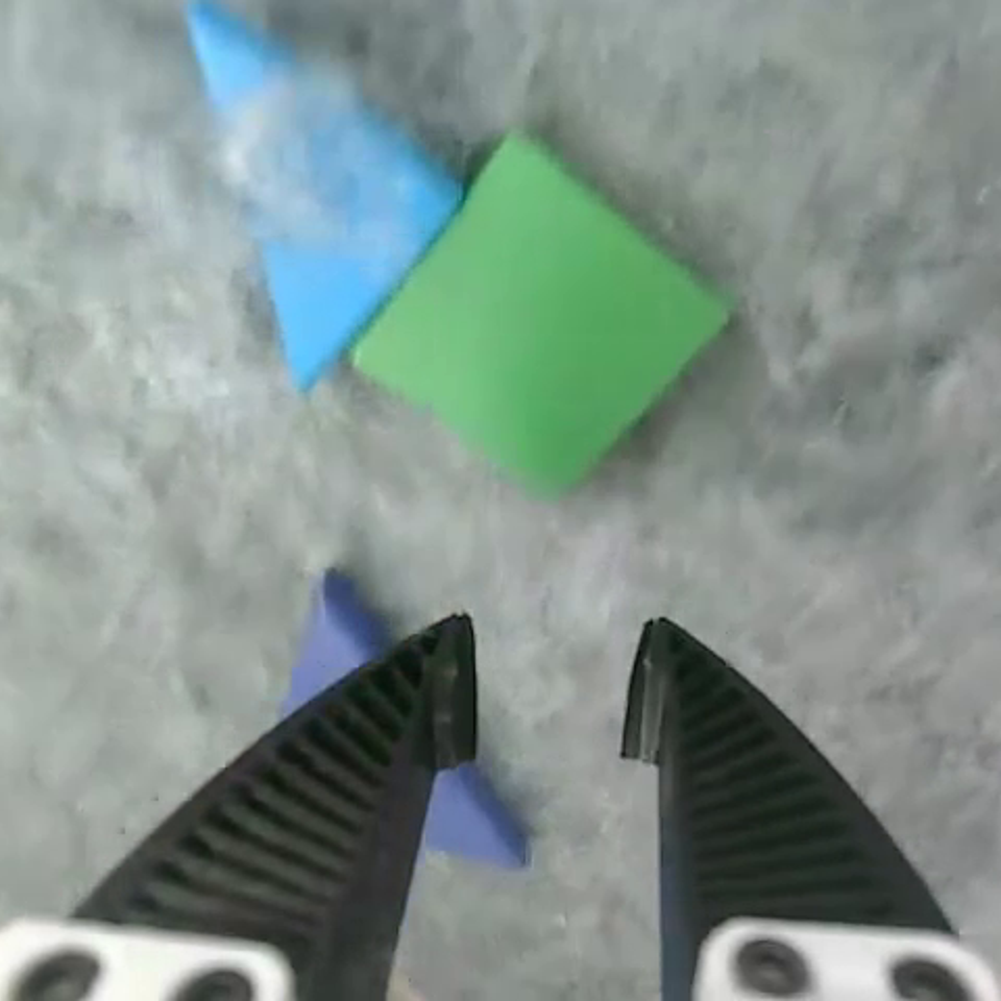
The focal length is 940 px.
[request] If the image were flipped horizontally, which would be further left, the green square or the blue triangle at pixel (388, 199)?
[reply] the green square
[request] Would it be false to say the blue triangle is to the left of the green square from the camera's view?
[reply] no
